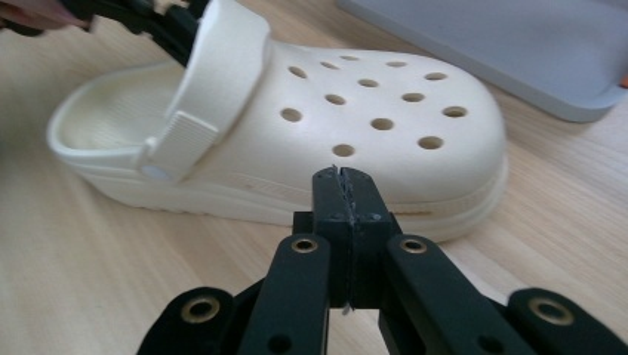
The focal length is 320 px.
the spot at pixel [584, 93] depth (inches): 7.8
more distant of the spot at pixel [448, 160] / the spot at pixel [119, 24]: spot at pixel [119, 24]
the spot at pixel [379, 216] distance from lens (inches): 3.1
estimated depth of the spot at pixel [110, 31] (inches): 13.1
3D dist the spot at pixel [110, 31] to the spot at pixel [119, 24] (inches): 0.5
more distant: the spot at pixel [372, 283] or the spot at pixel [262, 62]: spot at pixel [262, 62]
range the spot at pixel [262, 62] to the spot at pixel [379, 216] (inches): 4.3
